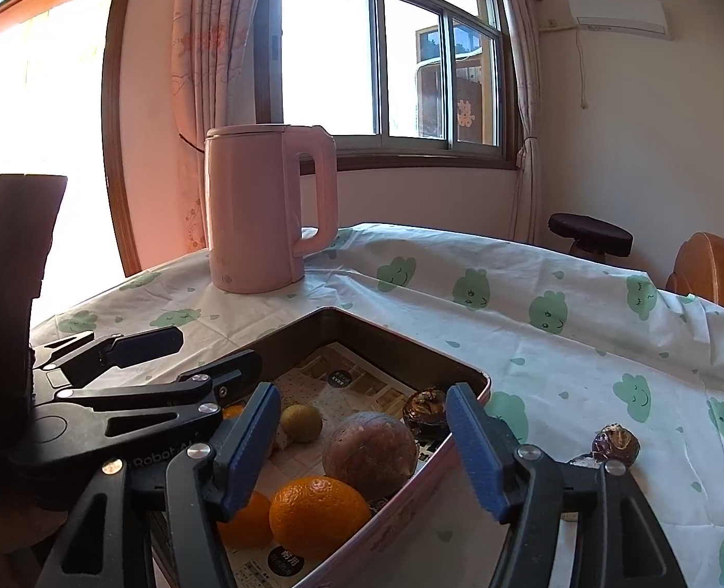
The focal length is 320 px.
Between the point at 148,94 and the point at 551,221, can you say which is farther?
the point at 551,221

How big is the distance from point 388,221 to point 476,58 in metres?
1.419

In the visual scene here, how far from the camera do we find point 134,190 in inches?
31.36

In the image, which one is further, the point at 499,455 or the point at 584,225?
the point at 584,225

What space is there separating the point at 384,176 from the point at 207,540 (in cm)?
146.5

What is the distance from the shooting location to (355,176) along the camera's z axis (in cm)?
128.7

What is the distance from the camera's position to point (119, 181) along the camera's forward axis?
2.476ft

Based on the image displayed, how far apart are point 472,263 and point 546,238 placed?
84.65 inches

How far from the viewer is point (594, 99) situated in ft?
4.953

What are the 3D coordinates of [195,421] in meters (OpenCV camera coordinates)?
(-0.055, 0.042, 0.088)

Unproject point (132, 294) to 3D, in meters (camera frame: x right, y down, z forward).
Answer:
(-0.316, -0.002, 0.355)

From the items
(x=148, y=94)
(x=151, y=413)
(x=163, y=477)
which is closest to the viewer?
(x=163, y=477)

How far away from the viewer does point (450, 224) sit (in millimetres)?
1756

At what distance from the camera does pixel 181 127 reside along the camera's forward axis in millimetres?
767

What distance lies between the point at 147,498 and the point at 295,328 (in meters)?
0.190

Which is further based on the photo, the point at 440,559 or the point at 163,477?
the point at 440,559

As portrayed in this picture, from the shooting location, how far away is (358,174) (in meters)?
1.296

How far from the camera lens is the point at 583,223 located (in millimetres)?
1639

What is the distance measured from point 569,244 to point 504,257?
2018mm

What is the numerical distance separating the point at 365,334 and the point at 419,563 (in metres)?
0.170

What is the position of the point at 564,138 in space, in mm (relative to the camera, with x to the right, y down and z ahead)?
(1513, -1180, 1819)

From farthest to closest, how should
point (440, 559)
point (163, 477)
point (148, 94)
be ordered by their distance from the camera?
point (148, 94)
point (440, 559)
point (163, 477)

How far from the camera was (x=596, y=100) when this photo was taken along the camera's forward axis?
150.5 centimetres
